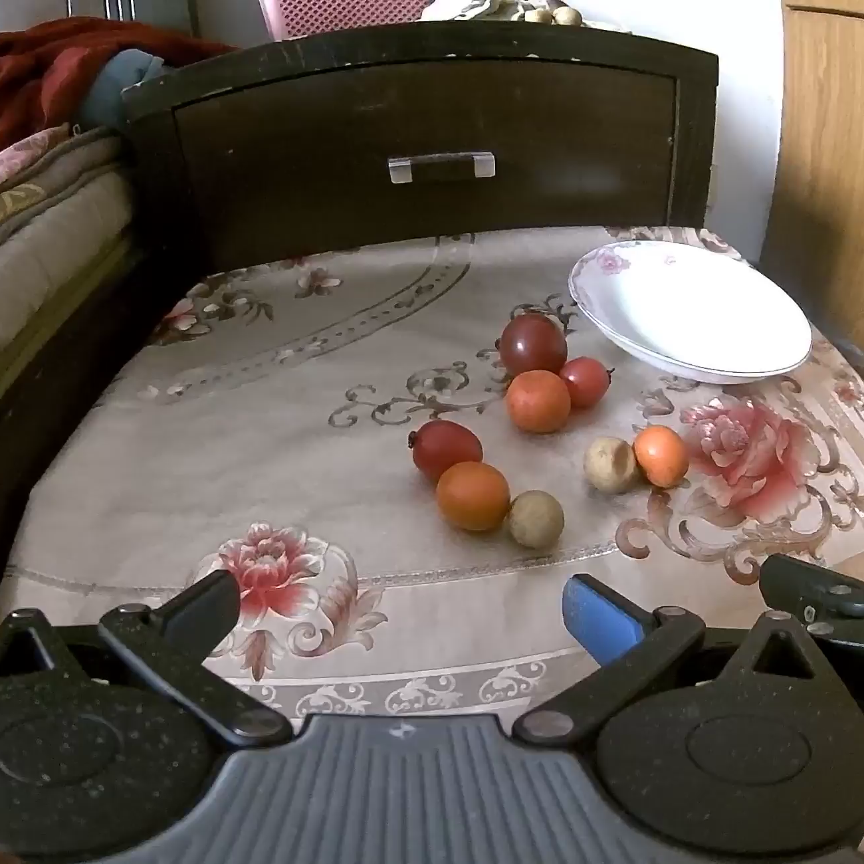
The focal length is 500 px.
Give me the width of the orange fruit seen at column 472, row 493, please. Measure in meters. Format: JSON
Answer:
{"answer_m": 0.031}
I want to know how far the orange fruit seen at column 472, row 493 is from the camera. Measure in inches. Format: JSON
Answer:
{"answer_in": 8.0}
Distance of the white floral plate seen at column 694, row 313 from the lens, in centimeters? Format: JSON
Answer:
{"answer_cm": 29.9}
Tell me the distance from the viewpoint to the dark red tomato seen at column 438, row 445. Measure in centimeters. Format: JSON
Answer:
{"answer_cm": 22.5}
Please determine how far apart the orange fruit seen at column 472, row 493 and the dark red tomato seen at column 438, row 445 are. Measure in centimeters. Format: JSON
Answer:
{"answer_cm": 3.2}
